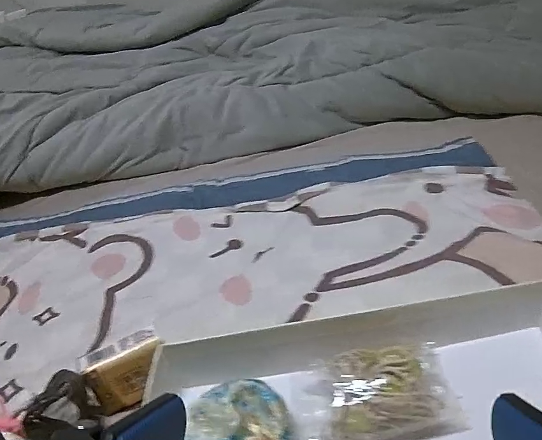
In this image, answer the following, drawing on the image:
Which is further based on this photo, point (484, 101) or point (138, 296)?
point (484, 101)

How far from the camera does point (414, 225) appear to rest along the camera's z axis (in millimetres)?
499

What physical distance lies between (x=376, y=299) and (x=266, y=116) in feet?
1.39

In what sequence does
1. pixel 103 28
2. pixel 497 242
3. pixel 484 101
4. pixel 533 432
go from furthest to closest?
pixel 103 28 → pixel 484 101 → pixel 497 242 → pixel 533 432

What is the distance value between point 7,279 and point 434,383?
0.52 m

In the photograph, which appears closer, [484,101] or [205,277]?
[205,277]

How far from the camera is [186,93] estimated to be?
77.0 cm

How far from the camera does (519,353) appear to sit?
33.0cm

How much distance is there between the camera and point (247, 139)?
29.50 inches

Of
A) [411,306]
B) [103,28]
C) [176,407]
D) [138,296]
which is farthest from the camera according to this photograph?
[103,28]

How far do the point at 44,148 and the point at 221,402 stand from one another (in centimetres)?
61.2

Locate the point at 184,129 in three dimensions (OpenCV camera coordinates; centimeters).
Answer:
(-14.1, -14.7, 75.3)

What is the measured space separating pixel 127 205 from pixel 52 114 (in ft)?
0.90

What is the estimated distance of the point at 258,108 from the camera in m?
0.75

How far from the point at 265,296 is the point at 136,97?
49.7 centimetres

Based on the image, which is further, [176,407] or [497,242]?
[497,242]

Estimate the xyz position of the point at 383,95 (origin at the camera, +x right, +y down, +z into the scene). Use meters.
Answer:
(0.177, -0.207, 0.745)

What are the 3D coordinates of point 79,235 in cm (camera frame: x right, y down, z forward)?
(-24.8, 1.4, 58.1)

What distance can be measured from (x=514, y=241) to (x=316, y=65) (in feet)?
1.52

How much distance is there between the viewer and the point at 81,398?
31.8cm

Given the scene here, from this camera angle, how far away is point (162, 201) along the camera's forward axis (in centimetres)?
64.5

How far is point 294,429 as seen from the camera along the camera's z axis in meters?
0.31

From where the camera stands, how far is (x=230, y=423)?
0.978ft
